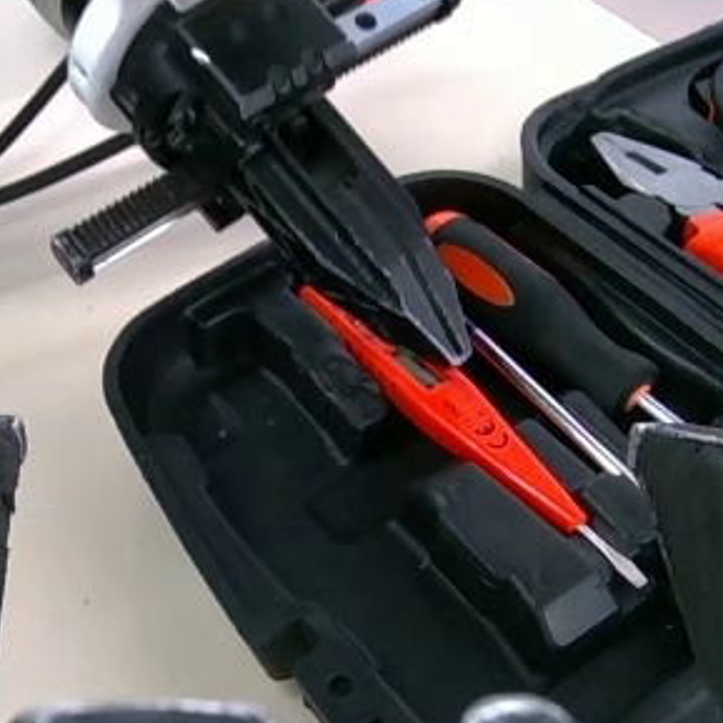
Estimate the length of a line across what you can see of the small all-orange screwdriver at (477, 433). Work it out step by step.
True span ≈ 1.5 cm
Edge pixels: (456, 455), (498, 413)
Span in the image = √((498 − 456)² + (455 − 413)²) = 59 px
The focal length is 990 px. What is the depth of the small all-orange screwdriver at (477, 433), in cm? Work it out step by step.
Depth = focal length × true span ÷ span in the image = 990 × 1.5 ÷ 59 = 25.2 cm
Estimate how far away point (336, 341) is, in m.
0.27
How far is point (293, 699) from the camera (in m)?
0.23
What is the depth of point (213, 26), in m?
0.21
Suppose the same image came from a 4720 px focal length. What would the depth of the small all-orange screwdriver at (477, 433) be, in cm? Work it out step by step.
Depth = focal length × true span ÷ span in the image = 4720 × 1.5 ÷ 59 = 120.0 cm
